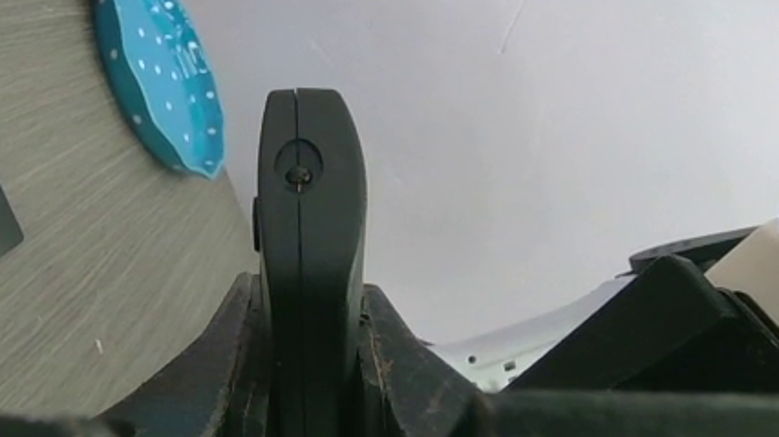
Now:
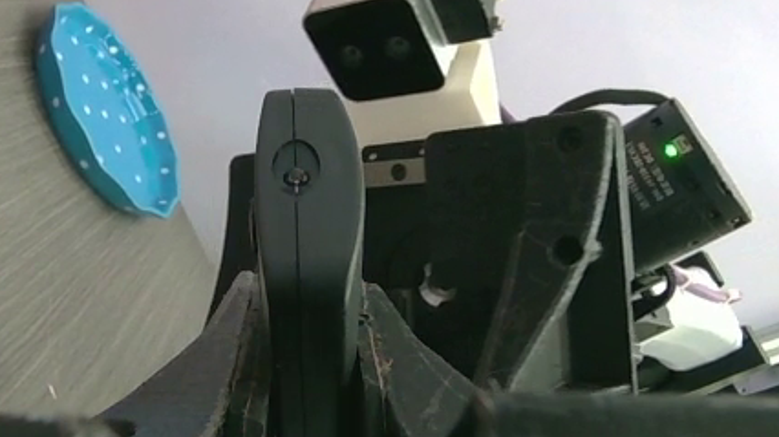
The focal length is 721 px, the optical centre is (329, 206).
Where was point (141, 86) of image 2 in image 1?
[193, 44]
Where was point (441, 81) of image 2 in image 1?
moved
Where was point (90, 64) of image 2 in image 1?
[145, 18]
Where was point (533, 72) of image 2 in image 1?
[592, 57]
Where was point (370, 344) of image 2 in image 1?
on the gripper
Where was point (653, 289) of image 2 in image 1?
hidden
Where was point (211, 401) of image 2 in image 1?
on the gripper
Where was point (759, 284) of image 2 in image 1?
out of view
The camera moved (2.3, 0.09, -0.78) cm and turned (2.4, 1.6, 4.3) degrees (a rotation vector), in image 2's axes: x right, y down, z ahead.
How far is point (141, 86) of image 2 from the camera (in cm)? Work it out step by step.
Match in image 1: (193, 44)
Lens distortion: small
Without the rotation = (193, 44) rotated by (-2.4, -1.6, -4.3) degrees = (163, 86)
Parallax in x = 163 - 141 = 22 px
Pixels from centre = 163 - 329 = -166 px
Depth = (focal length · move right - pixels from centre · move ahead) / parallax = (721 · 2.3 - (-166) · (-0.78)) / 22 = (1658.3 - 129.48) / 22 = 1528.82 / 22 = 69.5 cm
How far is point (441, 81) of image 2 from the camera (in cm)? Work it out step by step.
Match in image 1: it moved, so can't triangulate
Depth by eye ≈ 23.9 cm
